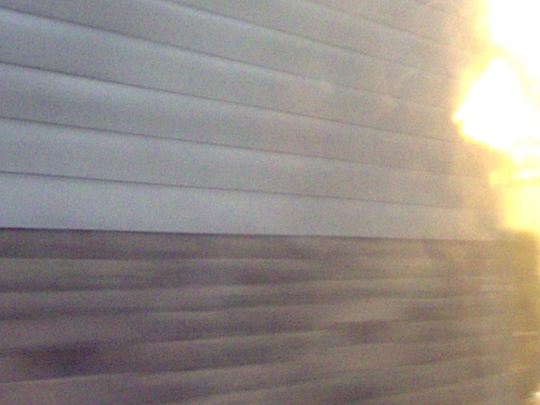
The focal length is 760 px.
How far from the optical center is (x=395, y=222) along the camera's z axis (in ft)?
20.1

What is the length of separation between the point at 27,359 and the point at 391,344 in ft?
9.97

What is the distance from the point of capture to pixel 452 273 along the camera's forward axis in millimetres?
6678

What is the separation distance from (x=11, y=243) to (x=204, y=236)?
130 centimetres

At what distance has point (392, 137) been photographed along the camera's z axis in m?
6.21

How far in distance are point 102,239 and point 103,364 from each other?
682 mm

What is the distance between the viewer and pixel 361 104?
597cm

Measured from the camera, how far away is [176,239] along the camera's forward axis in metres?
4.60

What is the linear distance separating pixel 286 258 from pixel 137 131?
1403 millimetres

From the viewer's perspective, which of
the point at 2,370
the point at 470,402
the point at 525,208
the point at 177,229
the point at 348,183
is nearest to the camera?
the point at 2,370

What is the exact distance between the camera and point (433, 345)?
6.41 meters

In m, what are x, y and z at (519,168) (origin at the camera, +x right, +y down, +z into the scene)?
(7.39, -0.91, 23.20)

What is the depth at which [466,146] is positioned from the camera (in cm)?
692

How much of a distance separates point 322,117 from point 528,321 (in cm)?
351

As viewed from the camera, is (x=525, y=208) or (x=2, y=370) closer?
(x=2, y=370)

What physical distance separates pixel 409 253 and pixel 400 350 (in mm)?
776

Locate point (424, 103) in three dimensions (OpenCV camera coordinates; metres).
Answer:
(1.29, -0.79, 6.57)

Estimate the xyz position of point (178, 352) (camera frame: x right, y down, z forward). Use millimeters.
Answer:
(-561, 882, 4576)

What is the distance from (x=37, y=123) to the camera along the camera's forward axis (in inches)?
160

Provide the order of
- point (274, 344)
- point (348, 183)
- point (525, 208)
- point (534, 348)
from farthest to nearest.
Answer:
point (525, 208) > point (534, 348) > point (348, 183) > point (274, 344)

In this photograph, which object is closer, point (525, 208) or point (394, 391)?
point (394, 391)

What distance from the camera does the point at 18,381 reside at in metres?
3.84
